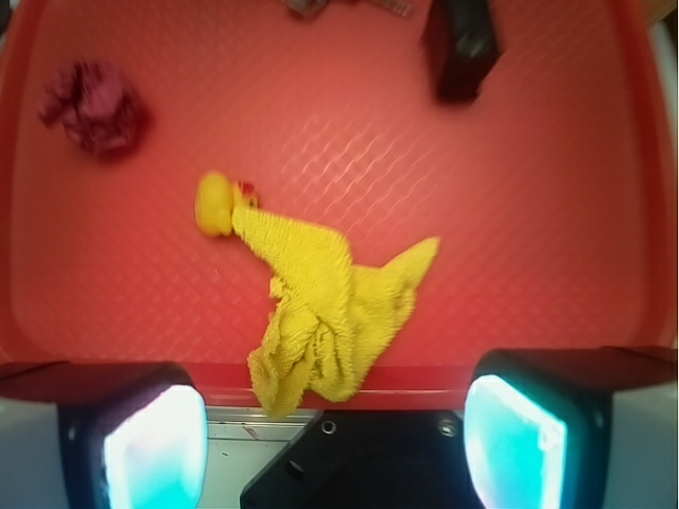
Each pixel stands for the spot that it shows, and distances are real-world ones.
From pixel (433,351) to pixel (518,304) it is 2.1 inches.
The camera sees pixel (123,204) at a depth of 7.7 inches.
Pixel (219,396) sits 7.1 inches from the camera.
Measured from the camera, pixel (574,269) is 7.5 inches away.
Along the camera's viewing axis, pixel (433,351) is 7.5 inches out.
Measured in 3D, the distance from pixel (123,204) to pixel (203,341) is 3.6 inches.
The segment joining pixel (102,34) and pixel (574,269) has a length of 12.3 inches.
